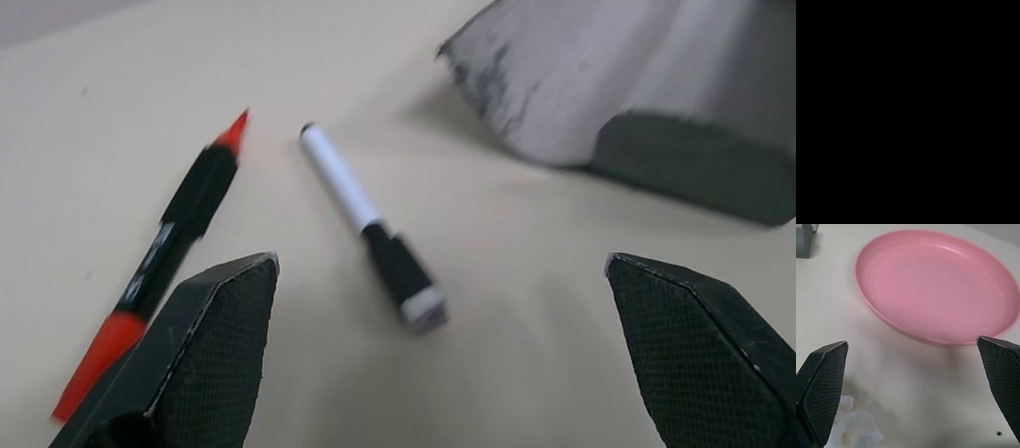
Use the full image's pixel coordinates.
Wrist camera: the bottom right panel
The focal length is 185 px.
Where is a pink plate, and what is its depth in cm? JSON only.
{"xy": [938, 285], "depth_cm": 23.7}
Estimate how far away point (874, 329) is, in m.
0.18
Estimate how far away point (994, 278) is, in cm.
24.9
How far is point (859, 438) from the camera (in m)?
0.12
